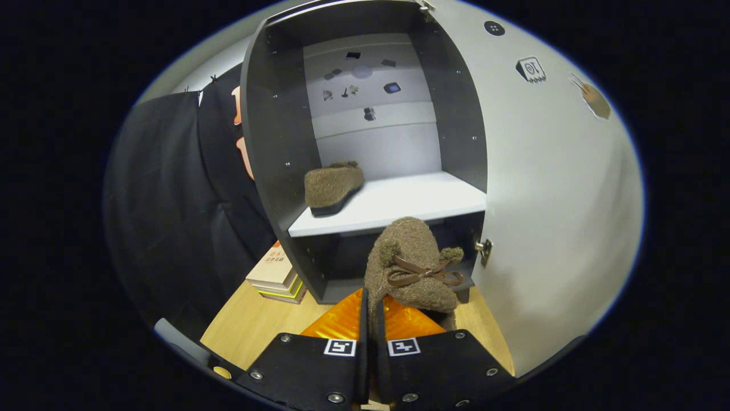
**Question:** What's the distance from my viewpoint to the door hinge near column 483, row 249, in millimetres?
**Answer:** 279 mm

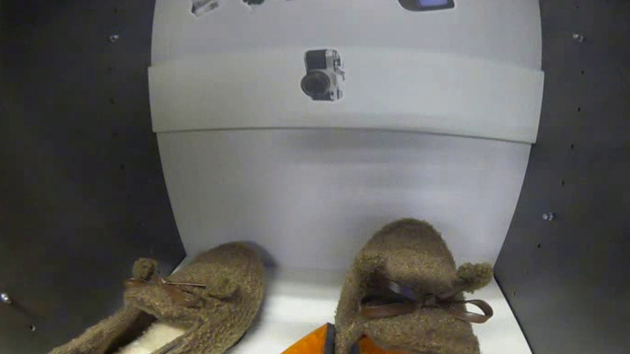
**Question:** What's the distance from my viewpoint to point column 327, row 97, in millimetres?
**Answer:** 238 mm

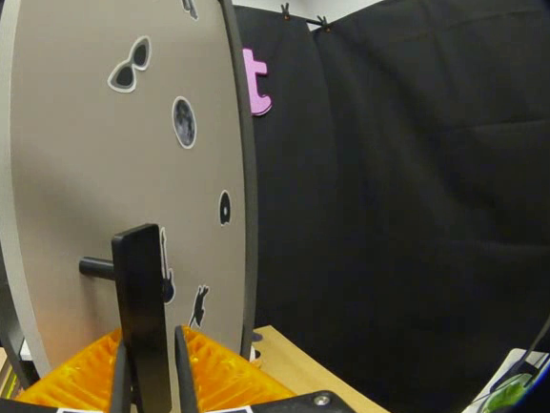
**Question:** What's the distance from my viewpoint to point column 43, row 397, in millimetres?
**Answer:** 59 mm

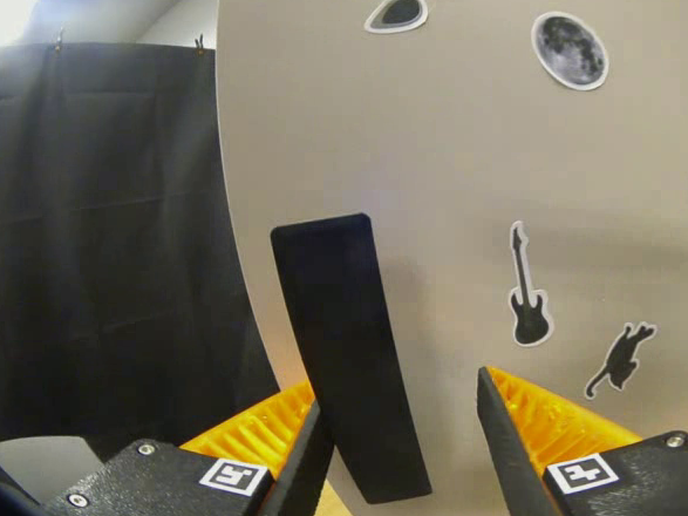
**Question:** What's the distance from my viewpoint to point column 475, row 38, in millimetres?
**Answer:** 116 mm

